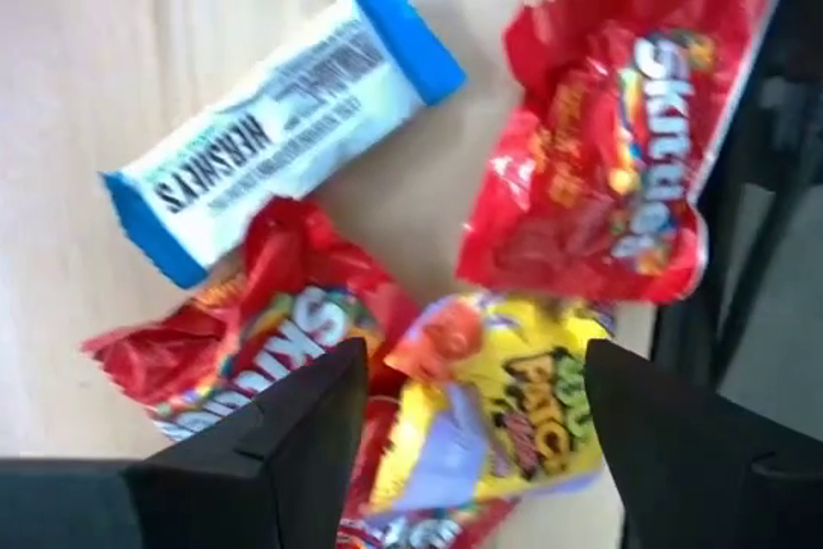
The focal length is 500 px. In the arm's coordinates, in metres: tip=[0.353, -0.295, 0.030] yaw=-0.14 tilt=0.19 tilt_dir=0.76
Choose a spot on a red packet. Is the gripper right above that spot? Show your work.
Red packet: at (584, 229)
Spot straight below the gripper: (469, 339)
Gap right in the image ~ 0.031 m
Gap up in the image ~ 0.027 m
Image right, in the arm's axes = (cos(yaw), sin(yaw)) = (cos(-0.14), sin(-0.14)) = (0.990, -0.140)
Image up, in the arm's axes = (-sin(yaw), cos(yaw)) = (0.140, 0.990)
Move = gap right * image right + gap up * image up = 0.031 * (0.990, -0.140) + 0.027 * (0.140, 0.990) = (0.034, 0.022) m
Target = tip + move = (0.353, -0.295) + (0.034, 0.022) = (0.387, -0.273) m
Distance to move = sqrt(0.034**2 + 0.022**2) = 0.040 m
Lined up (within 0.02 m)? 0.040 >= 0.02, so no
